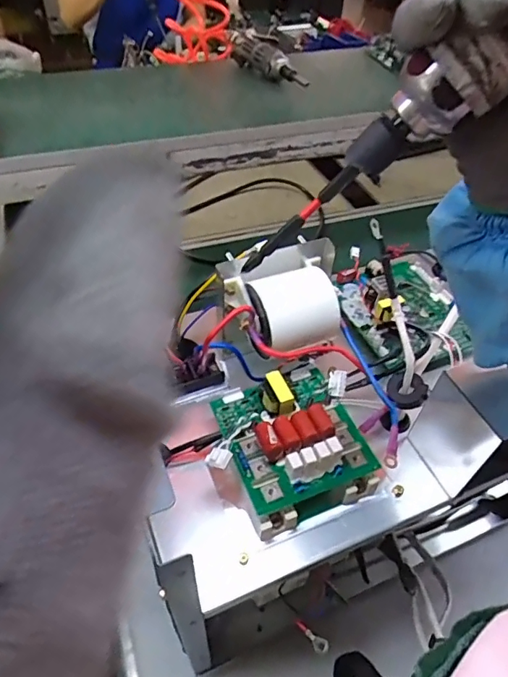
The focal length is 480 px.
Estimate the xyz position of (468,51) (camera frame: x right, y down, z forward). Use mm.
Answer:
(85, -114, 191)

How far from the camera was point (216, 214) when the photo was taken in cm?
115.4

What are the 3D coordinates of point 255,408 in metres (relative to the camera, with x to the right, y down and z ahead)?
(0.001, 0.066, 0.453)

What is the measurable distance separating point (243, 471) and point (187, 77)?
64.3 centimetres

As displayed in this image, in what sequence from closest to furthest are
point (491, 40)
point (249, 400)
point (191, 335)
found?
point (491, 40)
point (249, 400)
point (191, 335)

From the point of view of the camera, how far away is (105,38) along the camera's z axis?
138.2 cm

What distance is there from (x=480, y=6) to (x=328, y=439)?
1.015 feet

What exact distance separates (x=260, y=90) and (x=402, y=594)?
74.8 cm

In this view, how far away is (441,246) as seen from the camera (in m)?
0.295

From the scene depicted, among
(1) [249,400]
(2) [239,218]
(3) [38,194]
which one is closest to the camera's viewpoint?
(1) [249,400]

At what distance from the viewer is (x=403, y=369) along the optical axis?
463 millimetres

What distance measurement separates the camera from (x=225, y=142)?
0.653 metres

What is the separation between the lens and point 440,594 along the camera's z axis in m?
0.604

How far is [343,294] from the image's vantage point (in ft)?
1.901

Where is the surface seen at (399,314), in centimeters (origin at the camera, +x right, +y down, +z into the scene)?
(13.7, -2.2, 45.3)

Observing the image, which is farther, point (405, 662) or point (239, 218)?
point (239, 218)

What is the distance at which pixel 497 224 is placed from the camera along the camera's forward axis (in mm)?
261

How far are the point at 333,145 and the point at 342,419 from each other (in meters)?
0.458

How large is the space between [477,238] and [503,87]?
0.309 feet

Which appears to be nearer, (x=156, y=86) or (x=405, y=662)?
(x=405, y=662)

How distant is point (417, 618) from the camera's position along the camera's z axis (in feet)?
1.857

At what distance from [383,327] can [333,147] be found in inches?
13.92

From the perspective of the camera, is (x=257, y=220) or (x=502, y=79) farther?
(x=257, y=220)
